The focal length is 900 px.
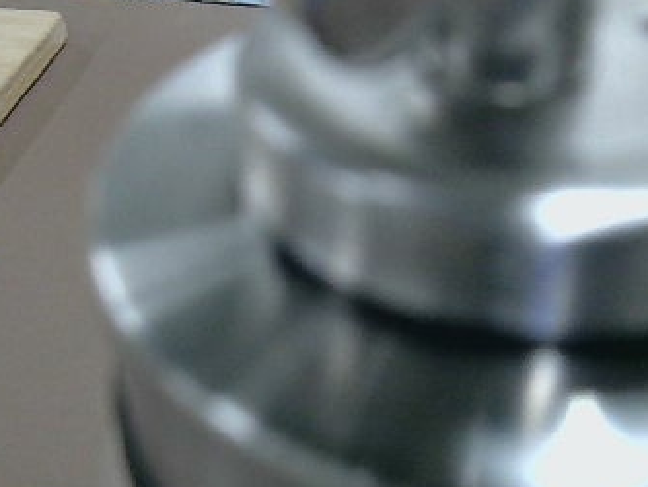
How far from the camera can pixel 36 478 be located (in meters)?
0.27

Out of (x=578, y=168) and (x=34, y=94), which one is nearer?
(x=578, y=168)

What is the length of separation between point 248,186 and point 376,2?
0.07m

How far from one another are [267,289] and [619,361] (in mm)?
85

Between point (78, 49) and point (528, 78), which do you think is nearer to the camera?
point (528, 78)

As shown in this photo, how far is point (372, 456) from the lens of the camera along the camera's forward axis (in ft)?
0.58

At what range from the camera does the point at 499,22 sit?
0.21 metres

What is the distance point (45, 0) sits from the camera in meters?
0.55

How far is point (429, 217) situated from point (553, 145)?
0.04 m

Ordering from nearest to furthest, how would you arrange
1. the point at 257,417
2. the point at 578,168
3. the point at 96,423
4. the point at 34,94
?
the point at 257,417 → the point at 578,168 → the point at 96,423 → the point at 34,94

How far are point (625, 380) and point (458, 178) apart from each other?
0.06 metres

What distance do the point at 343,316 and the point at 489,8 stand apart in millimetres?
76

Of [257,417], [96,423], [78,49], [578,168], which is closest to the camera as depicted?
[257,417]

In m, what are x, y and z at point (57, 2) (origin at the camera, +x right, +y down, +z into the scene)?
(-0.156, -0.140, 0.547)

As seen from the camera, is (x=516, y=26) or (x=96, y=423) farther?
(x=96, y=423)

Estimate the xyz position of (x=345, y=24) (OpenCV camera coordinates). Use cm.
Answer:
(0.4, -4.4, 18.8)

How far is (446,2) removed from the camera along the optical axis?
196 millimetres

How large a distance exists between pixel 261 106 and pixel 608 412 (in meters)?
0.12

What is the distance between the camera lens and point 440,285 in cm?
19.9

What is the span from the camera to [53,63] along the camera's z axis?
0.49 metres

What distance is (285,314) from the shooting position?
0.695 ft

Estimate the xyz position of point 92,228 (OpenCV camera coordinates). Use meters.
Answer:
(-0.094, -0.006, 0.370)

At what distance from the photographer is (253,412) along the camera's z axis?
0.19m
